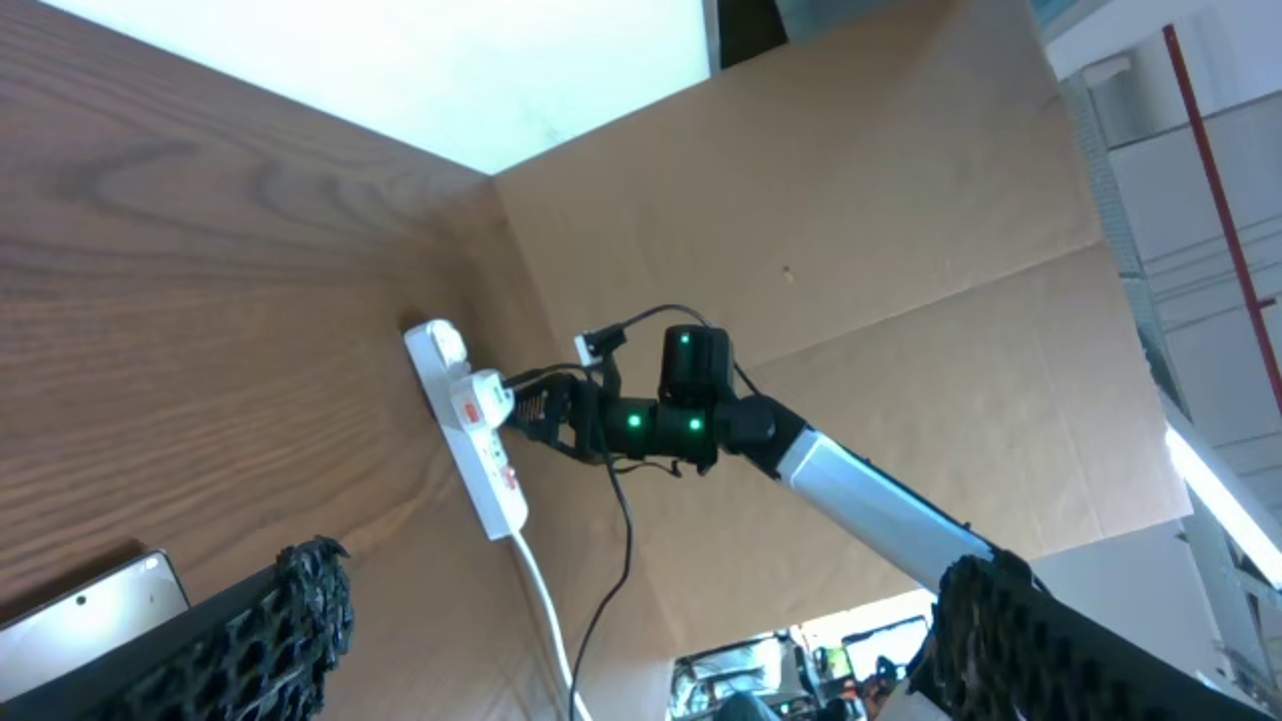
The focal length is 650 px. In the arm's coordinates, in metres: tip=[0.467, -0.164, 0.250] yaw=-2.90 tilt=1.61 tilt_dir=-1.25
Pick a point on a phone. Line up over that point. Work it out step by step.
Phone: pixel (127, 601)
Where the gripper would land: left of the picture
Error right in the picture ≈ 0.025 m
Error up in the picture ≈ 0.136 m
Picture right, in the arm's axes = (cos(yaw), sin(yaw)) = (cos(-2.90), sin(-2.90)) = (-0.971, -0.239)
Picture up, in the arm's axes = (-sin(yaw), cos(yaw)) = (0.239, -0.971)
Move = error right × picture right + error up × picture up = 0.025 × (-0.971, -0.239) + 0.136 × (0.239, -0.971) = (0.008, -0.138) m
Target = tip + move = (0.467, -0.164) + (0.008, -0.138) = (0.475, -0.302) m
Distance to move = √(0.008² + (-0.138)²) = 0.138 m
Lined up already (within 0.02 m)? 0.138 ≥ 0.02, so no
